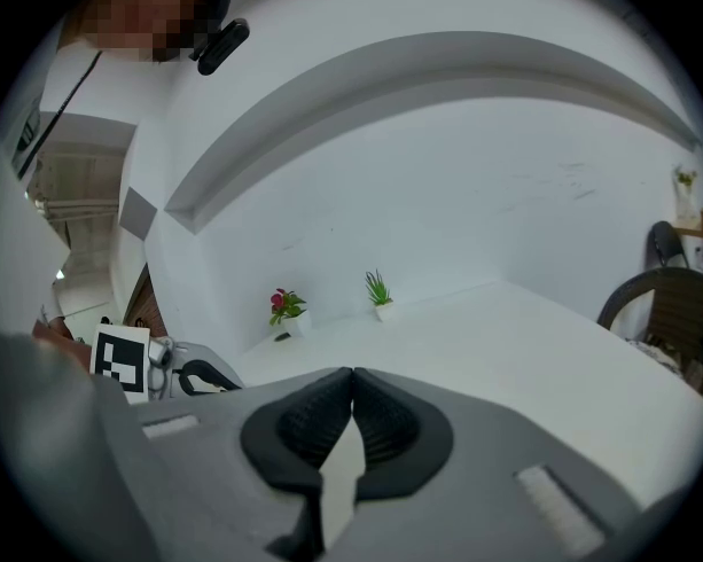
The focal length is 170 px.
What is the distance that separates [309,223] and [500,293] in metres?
0.586

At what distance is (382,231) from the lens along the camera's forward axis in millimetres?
486

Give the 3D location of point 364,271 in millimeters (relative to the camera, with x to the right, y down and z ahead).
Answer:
(39, -30, 525)

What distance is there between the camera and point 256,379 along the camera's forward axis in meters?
0.334

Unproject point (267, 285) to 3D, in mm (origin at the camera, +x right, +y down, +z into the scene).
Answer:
(-329, 16, 643)

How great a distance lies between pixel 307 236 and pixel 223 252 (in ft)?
1.543

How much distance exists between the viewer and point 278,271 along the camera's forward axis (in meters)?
0.615

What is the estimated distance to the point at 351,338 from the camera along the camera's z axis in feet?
1.322

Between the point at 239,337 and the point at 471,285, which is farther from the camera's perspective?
the point at 239,337

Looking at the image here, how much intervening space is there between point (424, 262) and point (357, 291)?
224mm

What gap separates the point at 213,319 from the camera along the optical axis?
77.3cm

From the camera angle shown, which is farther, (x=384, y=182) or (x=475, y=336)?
(x=384, y=182)

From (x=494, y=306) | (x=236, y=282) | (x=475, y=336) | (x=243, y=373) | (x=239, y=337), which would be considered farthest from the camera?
(x=239, y=337)

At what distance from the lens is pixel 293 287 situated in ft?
1.999

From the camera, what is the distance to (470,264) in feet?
1.423

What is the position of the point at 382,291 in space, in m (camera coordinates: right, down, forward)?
(0.082, 0.029, 0.453)

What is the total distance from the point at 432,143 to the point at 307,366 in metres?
0.663

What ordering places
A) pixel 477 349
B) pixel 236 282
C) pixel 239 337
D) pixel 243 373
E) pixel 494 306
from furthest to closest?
pixel 239 337 > pixel 236 282 > pixel 243 373 > pixel 494 306 > pixel 477 349

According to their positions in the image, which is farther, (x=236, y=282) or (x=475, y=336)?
(x=236, y=282)

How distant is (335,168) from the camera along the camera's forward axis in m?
0.483

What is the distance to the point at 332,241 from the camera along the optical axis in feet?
1.753

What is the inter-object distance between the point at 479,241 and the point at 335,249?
42.9 centimetres

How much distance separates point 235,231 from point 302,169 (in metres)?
0.387
